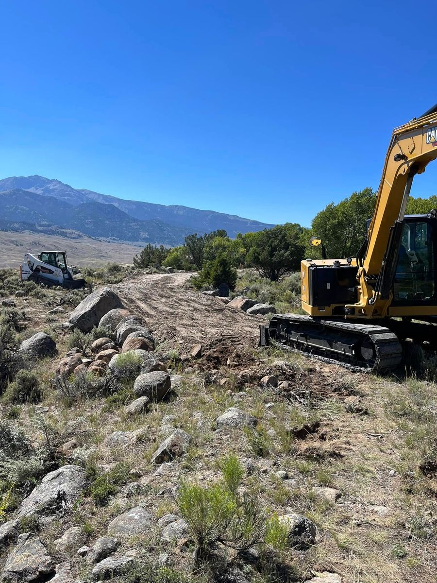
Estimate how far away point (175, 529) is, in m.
3.412
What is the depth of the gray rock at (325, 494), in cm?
405.9
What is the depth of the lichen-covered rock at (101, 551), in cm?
328.5
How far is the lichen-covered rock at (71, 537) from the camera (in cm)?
353.7
